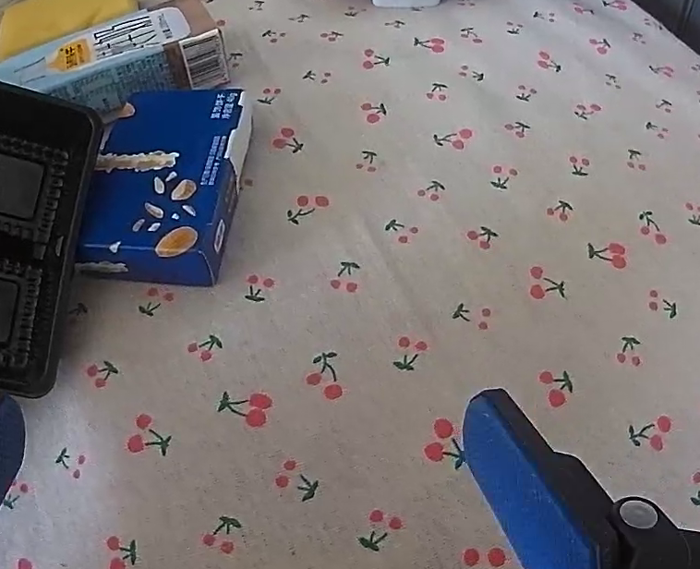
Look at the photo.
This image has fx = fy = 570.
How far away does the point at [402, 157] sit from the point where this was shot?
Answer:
around 245 millimetres
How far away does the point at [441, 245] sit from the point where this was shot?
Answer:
around 219 millimetres
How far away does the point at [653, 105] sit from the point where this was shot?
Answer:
around 264 millimetres
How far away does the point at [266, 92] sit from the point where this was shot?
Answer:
around 270 millimetres
